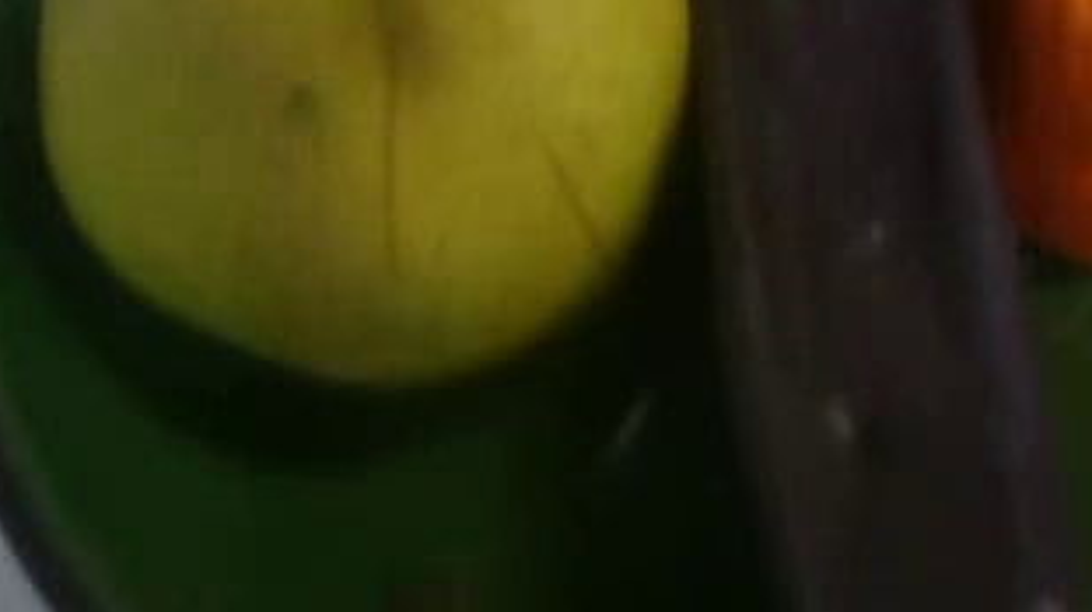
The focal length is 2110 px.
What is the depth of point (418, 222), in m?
0.23
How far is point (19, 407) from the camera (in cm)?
24.5
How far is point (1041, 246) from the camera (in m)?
0.28
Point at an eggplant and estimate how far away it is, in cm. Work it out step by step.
Position in the image: (897, 442)
Edge pixels: (728, 395), (1030, 335)
Size in pixels = sqrt((1030 - 728)^2 + (395 - 335)^2) = 308 px
True size ≈ 3.4 cm
Depth = focal length * true size / size in pixels = 2110 * 3.4 / 308 = 23.3 cm
